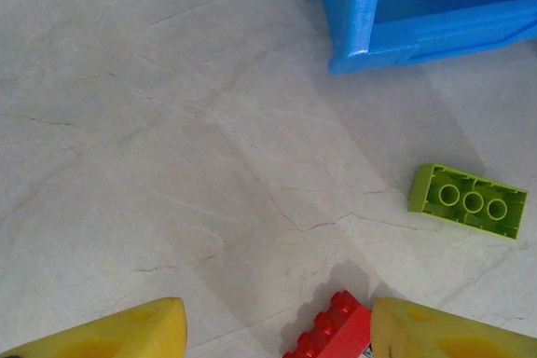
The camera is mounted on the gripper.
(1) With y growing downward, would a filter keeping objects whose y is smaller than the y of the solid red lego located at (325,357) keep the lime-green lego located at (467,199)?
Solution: yes
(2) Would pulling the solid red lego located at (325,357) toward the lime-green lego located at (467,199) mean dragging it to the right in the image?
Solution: yes
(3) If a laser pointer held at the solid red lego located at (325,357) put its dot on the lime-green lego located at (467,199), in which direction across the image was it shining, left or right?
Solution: right
